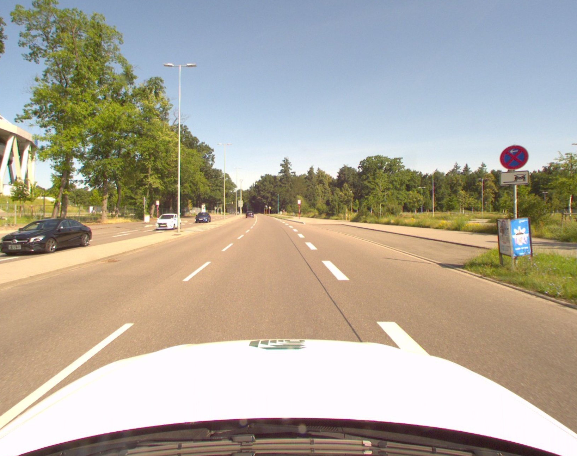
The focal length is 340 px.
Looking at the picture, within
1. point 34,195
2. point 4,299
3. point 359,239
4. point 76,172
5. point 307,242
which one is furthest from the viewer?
point 34,195

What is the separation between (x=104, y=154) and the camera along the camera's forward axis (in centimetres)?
4018

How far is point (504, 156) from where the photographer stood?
861 cm

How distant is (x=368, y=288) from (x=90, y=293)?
531cm

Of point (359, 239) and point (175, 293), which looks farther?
point (359, 239)

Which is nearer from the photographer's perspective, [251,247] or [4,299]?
[4,299]

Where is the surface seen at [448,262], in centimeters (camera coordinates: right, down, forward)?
(440, 93, 975)

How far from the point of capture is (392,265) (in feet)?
31.3

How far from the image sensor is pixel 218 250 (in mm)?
13214

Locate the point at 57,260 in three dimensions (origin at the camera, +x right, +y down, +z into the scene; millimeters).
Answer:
(-7016, 973, 10098)

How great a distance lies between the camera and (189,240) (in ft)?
58.9

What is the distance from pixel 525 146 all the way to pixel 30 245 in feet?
56.2

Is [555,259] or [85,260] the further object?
[85,260]

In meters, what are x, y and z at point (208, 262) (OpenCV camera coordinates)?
(-2.43, 1.00, 10.21)

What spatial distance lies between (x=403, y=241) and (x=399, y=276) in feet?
27.5

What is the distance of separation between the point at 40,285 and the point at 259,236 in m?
12.8

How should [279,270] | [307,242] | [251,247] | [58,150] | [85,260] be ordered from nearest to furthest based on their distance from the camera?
[279,270], [85,260], [251,247], [307,242], [58,150]

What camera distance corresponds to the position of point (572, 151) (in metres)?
17.2

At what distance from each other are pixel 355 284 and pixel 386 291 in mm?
707

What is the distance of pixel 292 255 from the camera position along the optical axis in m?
11.3

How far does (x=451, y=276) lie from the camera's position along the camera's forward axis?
26.2 feet

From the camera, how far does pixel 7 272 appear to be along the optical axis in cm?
807

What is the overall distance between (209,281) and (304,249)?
611 centimetres
